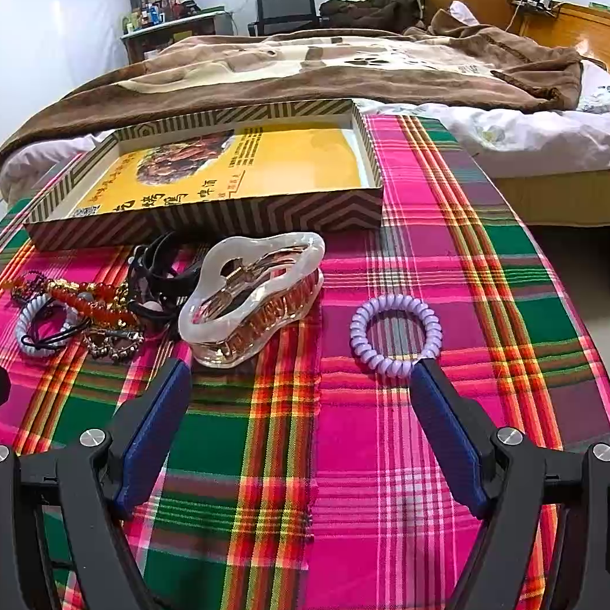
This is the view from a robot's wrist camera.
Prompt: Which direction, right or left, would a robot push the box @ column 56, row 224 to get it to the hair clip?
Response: Right.

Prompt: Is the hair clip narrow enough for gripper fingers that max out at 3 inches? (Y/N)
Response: Y.

